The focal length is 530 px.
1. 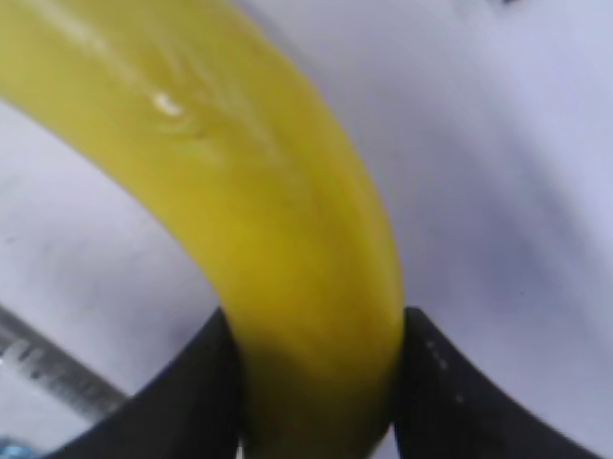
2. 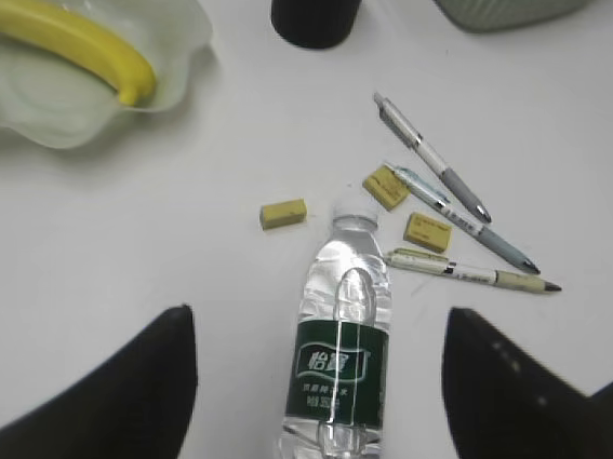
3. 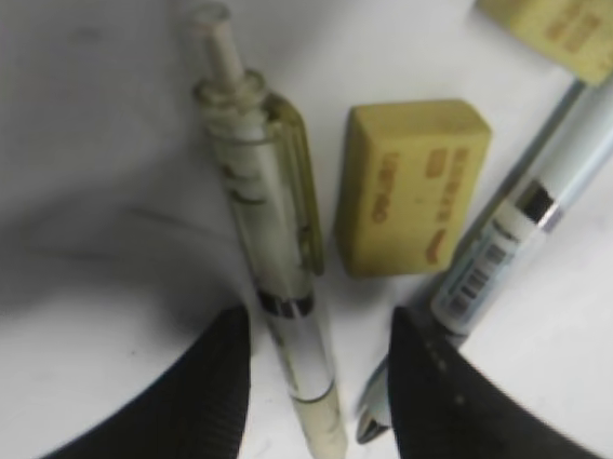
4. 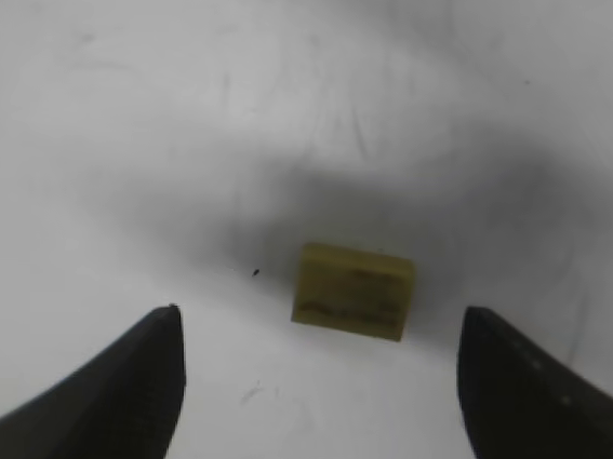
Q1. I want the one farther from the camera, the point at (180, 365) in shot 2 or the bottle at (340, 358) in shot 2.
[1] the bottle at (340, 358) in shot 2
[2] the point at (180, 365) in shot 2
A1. [1] the bottle at (340, 358) in shot 2

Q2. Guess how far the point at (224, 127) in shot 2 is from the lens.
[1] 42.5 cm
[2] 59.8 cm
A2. [1] 42.5 cm

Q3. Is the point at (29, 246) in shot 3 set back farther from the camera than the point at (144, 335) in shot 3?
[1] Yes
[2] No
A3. [2] No

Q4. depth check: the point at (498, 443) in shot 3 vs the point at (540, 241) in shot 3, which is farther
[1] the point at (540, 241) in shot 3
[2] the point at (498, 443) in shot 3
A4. [1] the point at (540, 241) in shot 3

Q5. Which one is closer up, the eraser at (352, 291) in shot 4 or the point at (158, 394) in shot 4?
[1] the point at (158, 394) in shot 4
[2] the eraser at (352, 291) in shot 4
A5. [1] the point at (158, 394) in shot 4

